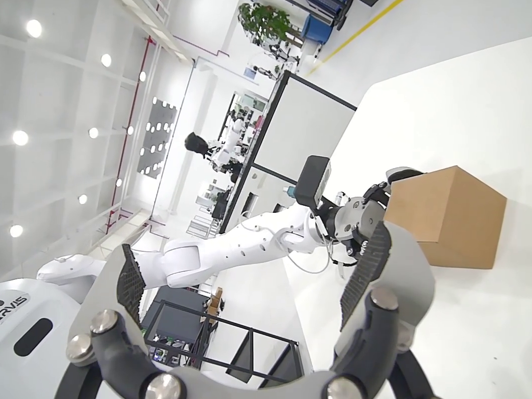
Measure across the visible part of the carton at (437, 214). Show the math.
Real span ~ 11.4 cm
Endpoints: (389, 204), (501, 228)
Apparent span = sqrt((501 - 389)**2 + (228 - 204)**2) = 115 px
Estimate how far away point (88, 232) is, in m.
5.692
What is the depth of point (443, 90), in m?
0.381
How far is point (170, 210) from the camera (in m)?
6.458
